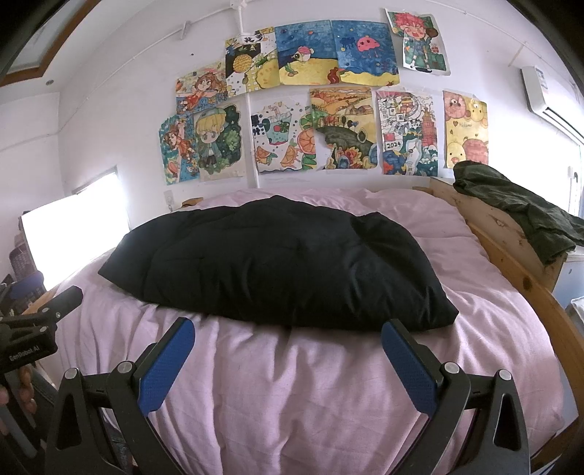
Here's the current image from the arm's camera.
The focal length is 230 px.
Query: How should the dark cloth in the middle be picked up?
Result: Pinch a loose edge and lift gently.
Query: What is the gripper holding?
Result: Nothing; its jaws are open.
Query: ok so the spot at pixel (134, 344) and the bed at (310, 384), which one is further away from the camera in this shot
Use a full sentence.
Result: Between the spot at pixel (134, 344) and the bed at (310, 384), the greater distance from the camera belongs to the spot at pixel (134, 344).
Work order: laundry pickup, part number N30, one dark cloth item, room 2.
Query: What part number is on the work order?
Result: N30
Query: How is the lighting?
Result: The room is brightly lit, with a strong white glare on the left side.
